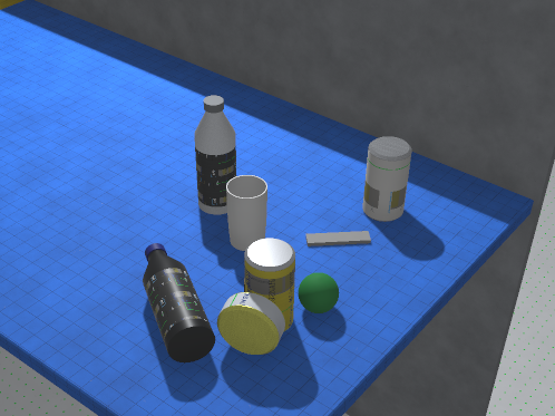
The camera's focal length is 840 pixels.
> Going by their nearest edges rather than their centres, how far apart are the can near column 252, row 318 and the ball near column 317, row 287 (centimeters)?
6.0 centimetres
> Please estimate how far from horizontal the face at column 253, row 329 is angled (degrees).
90 degrees
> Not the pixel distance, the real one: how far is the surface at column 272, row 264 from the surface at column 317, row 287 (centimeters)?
9.9 centimetres
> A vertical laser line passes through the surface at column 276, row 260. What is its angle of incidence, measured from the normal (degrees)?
2 degrees
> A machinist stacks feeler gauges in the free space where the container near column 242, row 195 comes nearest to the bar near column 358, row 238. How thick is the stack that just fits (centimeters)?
6.3 centimetres
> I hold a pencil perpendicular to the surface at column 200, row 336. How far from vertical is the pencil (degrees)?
90 degrees
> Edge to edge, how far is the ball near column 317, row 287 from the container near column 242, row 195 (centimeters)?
12.6 centimetres
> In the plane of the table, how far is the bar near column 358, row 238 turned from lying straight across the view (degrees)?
5 degrees
